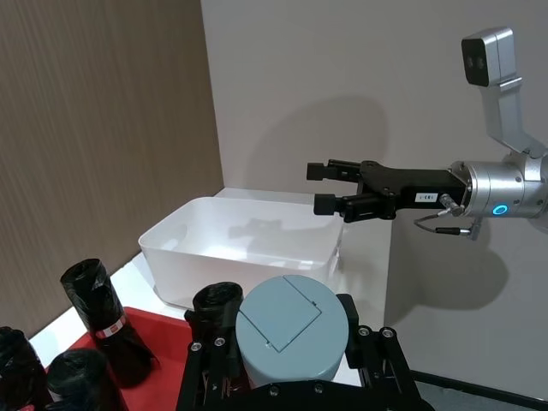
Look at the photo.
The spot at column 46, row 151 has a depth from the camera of 0.500 m.
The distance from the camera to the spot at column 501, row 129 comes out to 0.302 m.
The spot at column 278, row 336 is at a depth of 0.151 m.
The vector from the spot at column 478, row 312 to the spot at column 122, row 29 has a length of 1.115 m.
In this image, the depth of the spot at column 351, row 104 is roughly 0.812 m.
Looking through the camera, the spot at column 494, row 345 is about 0.969 m away.
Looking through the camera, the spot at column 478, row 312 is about 0.947 m away.
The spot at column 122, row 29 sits 0.616 m from the camera.
